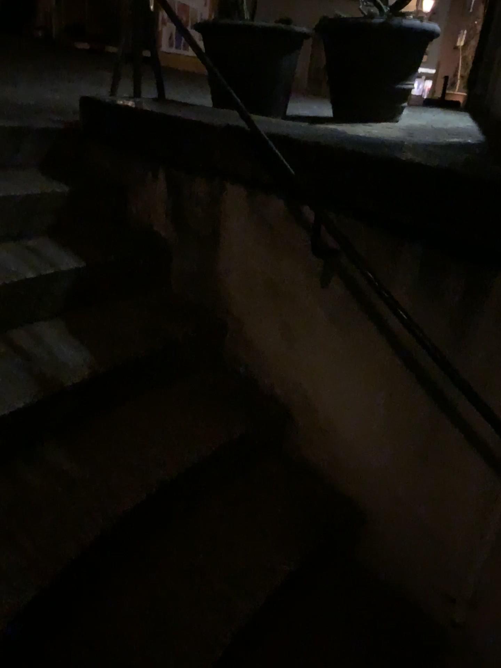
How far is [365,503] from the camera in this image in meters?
1.64

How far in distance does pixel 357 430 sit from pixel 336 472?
0.61ft

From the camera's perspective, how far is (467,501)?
1.39 meters

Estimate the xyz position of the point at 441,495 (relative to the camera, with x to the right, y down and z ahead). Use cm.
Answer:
(50, 44, 144)

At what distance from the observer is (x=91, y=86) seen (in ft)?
13.5

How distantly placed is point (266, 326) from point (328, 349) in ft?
0.83

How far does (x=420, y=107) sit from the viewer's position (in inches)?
133

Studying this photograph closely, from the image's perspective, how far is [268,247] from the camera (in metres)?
1.69

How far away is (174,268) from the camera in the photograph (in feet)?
6.80

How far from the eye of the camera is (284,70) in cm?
234

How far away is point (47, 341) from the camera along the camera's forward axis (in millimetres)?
1631

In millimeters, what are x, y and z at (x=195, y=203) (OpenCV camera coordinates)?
(-185, -423, 1912)

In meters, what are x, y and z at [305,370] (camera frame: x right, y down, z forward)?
(0.17, 0.13, 1.69)

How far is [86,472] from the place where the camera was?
140 cm
